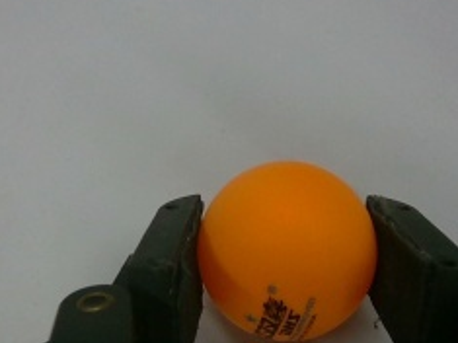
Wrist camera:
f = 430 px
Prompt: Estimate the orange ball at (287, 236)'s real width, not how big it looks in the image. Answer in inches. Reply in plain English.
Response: A gripper closing on the orange ball at (287, 236) needs an opening of about 1.3 inches.

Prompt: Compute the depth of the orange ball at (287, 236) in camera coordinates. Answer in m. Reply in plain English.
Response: The distance from the camera to the orange ball at (287, 236) is 0.069 metres.

